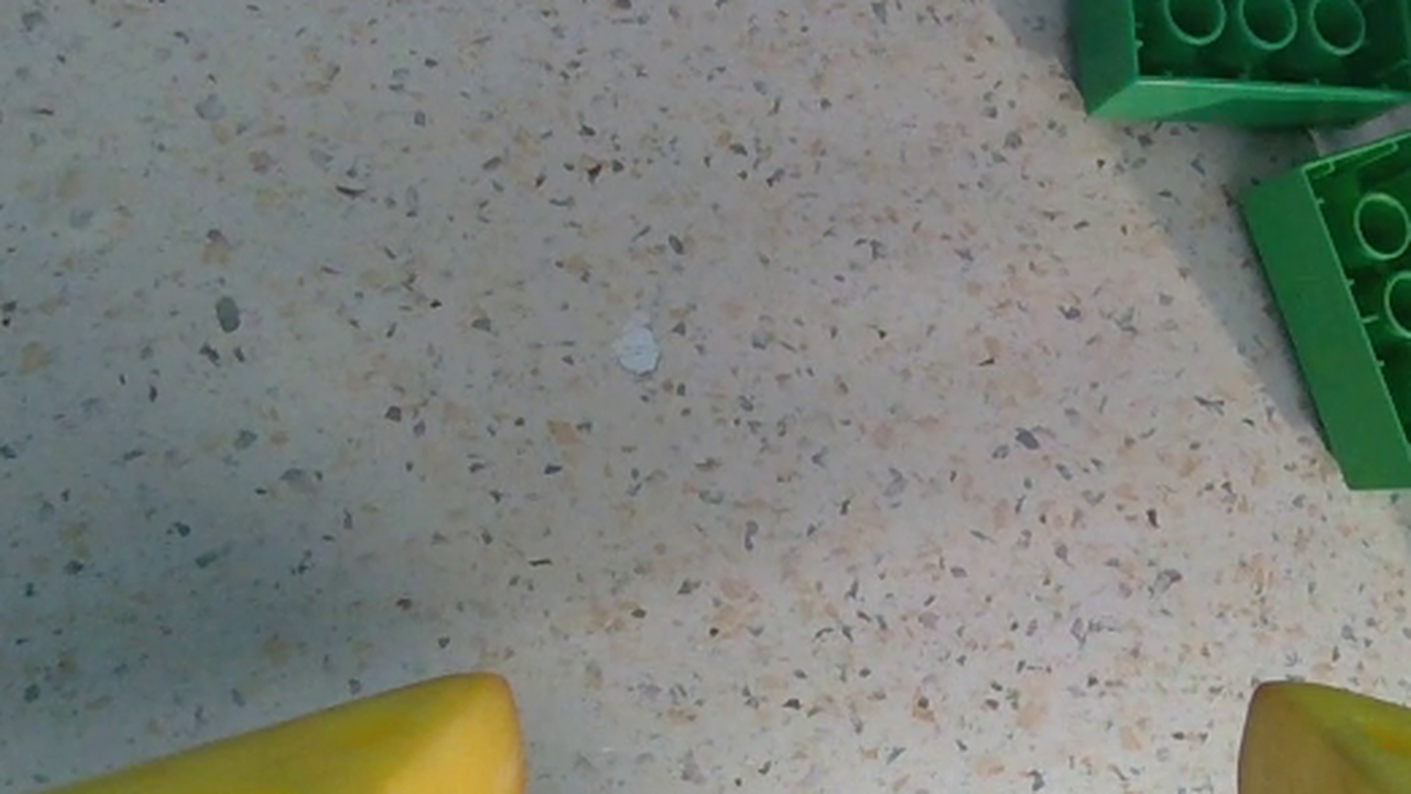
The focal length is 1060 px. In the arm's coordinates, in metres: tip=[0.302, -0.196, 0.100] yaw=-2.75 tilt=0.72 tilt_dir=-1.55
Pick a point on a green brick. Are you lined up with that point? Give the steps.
Green brick: at (1379, 291)
Going straight down, the gripper lands at: (722, 652)
Gap right in the picture ≈ 0.120 m
Gap up in the picture ≈ 0.066 m
Picture right, in the arm's axes = (cos(yaw), sin(yaw)) = (cos(-2.75), sin(-2.75)) = (-0.924, -0.382)
Picture up, in the arm's axes = (-sin(yaw), cos(yaw)) = (0.382, -0.924)
Move = gap right × picture right + gap up × picture up = 0.120 × (-0.924, -0.382) + 0.066 × (0.382, -0.924) = (-0.086, -0.107) m
Target = tip + move = (0.302, -0.196) + (-0.086, -0.107) = (0.216, -0.303) m
Distance to move = √((-0.086)² + (-0.107)²) = 0.137 m
Lined up (within 0.02 m)? 0.137 ≥ 0.02, so no
